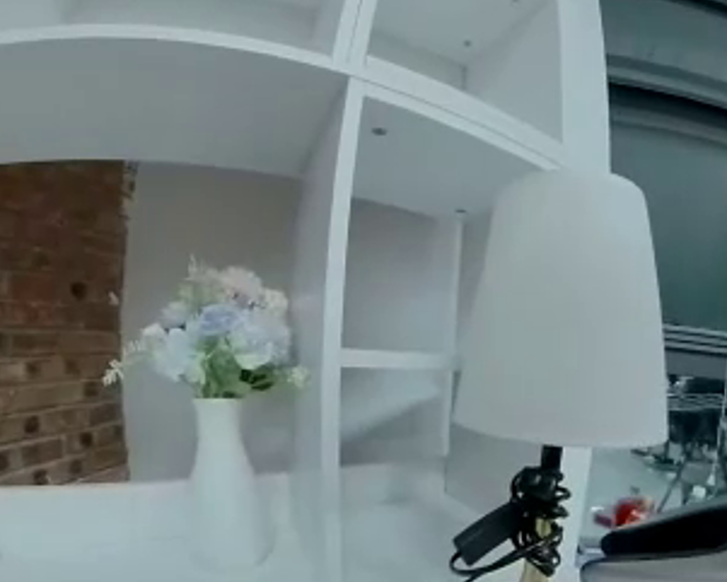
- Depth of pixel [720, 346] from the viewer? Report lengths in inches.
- I'd say 26.6 in.
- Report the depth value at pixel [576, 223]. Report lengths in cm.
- Depth: 19.5 cm.
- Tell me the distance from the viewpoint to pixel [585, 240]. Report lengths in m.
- Somewhere near 0.190 m.
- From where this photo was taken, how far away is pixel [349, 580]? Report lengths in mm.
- I'd estimate 315 mm.
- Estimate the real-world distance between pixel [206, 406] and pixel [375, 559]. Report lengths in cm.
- Best guess: 26.0 cm.
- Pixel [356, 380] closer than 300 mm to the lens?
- no
